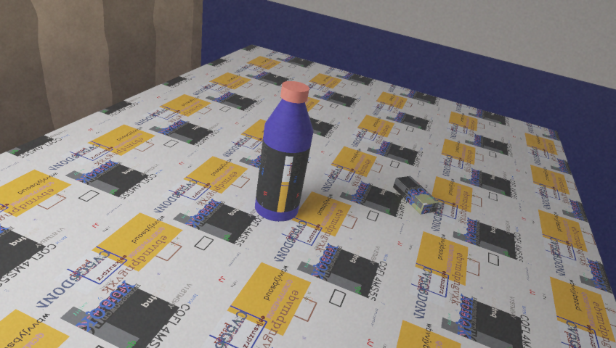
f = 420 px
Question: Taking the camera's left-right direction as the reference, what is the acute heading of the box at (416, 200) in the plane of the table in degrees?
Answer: Around 65°.

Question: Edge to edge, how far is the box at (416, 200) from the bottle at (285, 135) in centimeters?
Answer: Around 16.3cm.

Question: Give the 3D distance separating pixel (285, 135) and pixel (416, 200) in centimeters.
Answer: Around 23.2cm.

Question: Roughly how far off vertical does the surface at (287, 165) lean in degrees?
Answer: Around 0°.

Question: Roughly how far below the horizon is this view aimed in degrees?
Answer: Around 32°.

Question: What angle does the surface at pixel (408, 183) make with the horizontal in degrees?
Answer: Around 1°.

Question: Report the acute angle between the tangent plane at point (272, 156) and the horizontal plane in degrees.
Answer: Around 90°.

